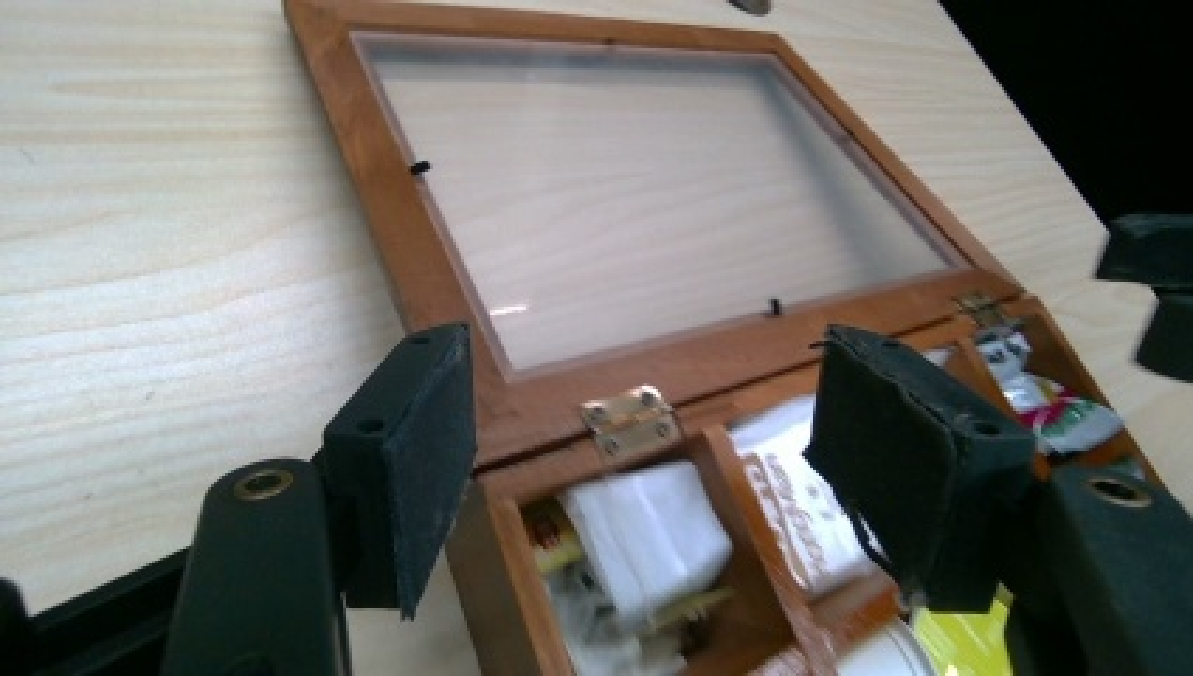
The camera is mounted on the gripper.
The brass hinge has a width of 0.016 m.
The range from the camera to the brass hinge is 0.157 m.
